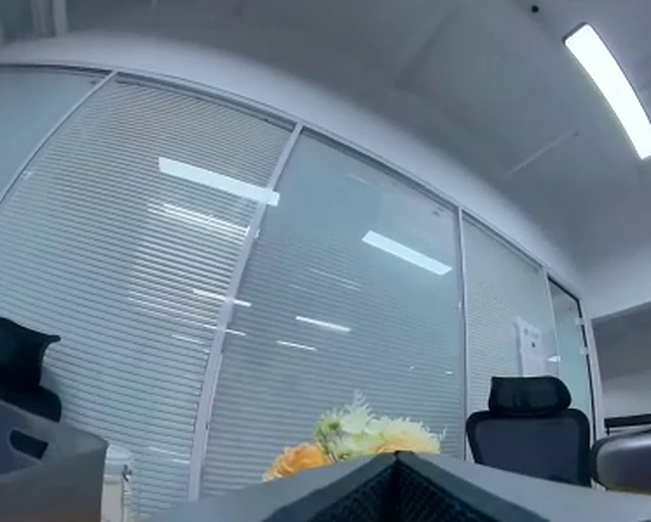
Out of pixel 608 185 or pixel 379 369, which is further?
pixel 608 185

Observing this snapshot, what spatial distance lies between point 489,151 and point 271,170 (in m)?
2.143

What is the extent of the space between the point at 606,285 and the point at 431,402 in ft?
8.681

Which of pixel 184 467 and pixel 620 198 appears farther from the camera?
pixel 620 198

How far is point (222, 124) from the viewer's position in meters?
1.215

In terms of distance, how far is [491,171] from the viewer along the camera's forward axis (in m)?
2.024

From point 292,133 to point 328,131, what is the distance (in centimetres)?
19.8

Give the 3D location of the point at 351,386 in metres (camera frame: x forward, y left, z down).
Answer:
(0.864, -0.081, 0.444)

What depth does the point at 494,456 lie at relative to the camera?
60.8cm

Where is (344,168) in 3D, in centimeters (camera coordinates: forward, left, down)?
(135.4, -8.7, -47.3)

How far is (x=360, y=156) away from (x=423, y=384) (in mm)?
1202

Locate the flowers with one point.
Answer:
[348, 435]

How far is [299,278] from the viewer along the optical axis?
3.273ft

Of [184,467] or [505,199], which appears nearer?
[184,467]

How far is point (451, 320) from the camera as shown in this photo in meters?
1.153

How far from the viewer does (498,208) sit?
1813 millimetres

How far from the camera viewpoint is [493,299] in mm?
1334

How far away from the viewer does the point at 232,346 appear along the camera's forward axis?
0.813 metres
